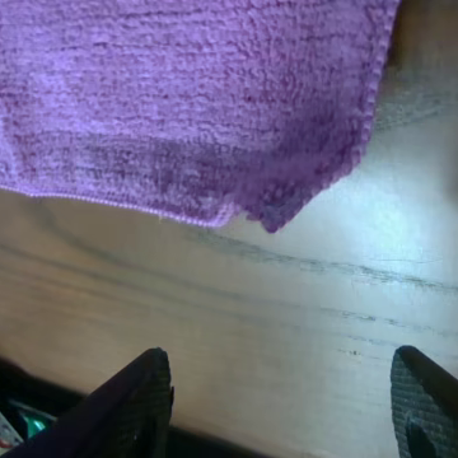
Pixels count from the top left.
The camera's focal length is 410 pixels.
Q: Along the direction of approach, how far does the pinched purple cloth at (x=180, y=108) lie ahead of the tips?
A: Roughly 6 cm
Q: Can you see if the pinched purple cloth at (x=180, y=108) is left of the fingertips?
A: Yes
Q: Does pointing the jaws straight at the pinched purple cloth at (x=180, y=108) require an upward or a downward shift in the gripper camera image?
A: Up
